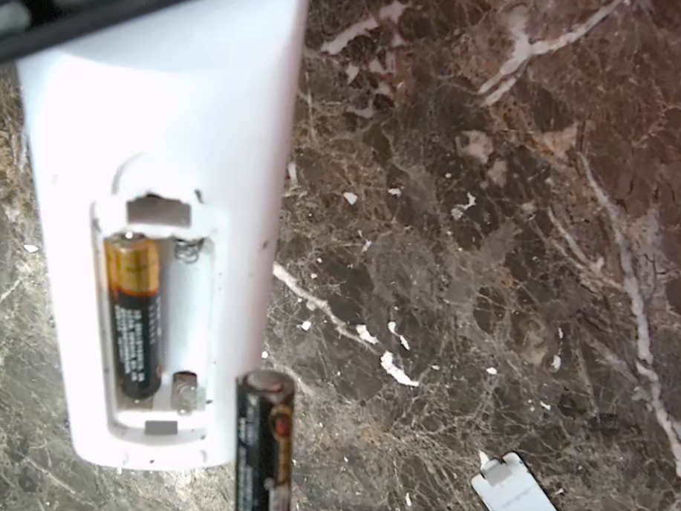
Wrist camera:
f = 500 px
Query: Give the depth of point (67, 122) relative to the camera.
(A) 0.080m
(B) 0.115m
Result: (A)
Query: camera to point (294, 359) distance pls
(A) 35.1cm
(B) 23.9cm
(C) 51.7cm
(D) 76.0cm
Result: (B)
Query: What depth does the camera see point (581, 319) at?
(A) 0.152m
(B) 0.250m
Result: (B)
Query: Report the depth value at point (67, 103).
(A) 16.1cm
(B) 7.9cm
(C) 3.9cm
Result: (B)
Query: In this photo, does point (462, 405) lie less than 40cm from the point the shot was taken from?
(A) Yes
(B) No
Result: (A)
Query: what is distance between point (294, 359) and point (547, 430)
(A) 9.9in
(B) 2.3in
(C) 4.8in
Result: (C)
